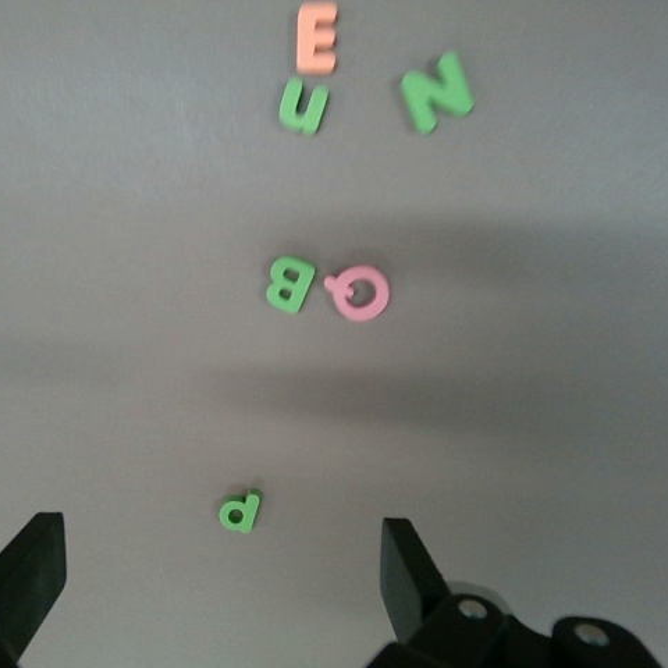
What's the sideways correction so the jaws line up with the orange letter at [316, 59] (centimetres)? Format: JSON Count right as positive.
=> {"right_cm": 4.1}
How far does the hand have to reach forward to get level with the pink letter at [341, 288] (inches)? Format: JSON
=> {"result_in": 6.4}
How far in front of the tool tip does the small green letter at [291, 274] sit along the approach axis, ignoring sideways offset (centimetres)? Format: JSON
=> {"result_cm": 16.9}
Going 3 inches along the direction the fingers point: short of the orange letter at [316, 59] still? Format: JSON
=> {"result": true}
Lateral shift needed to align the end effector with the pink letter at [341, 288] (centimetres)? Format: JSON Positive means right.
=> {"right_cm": 5.9}
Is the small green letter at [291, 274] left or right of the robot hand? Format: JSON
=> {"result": "right"}
